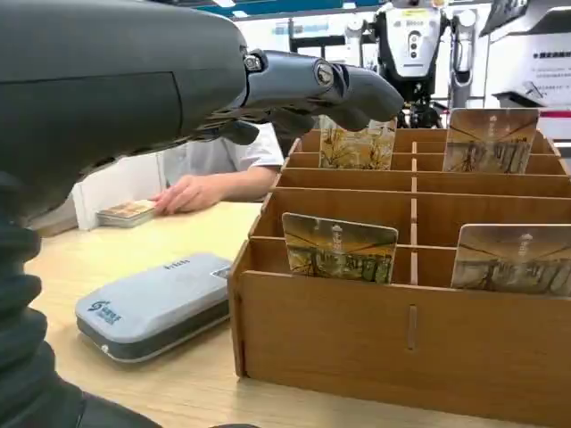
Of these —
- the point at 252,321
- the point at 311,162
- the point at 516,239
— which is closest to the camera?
the point at 516,239

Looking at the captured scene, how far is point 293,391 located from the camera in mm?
222

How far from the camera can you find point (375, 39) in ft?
7.102

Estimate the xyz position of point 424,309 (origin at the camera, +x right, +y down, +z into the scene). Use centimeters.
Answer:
(6.8, 4.7, 18.8)

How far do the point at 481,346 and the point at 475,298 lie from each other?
2.6 centimetres

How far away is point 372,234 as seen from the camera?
16.9cm

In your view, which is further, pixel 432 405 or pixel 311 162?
pixel 311 162

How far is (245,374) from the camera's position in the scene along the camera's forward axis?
234 millimetres

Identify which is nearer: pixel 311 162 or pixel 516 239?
pixel 516 239

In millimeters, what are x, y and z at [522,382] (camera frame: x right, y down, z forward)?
(117, 83, 185)

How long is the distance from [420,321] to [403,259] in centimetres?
3.5

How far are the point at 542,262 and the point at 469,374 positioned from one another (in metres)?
0.069

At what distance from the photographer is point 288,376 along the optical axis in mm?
224

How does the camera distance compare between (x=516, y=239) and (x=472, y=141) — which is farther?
(x=472, y=141)

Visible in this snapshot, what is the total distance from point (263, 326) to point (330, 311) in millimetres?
41

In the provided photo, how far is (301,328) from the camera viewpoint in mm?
212

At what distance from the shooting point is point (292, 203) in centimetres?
26.9

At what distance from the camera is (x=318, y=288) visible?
0.202 m

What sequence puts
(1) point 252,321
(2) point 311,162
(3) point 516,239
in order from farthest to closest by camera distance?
(2) point 311,162 > (1) point 252,321 > (3) point 516,239

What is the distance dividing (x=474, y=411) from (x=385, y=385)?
4.7cm

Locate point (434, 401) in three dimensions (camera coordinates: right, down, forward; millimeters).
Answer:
(80, 100, 202)

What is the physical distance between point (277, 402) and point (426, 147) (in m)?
0.210

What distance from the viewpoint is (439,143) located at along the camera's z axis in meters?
0.294
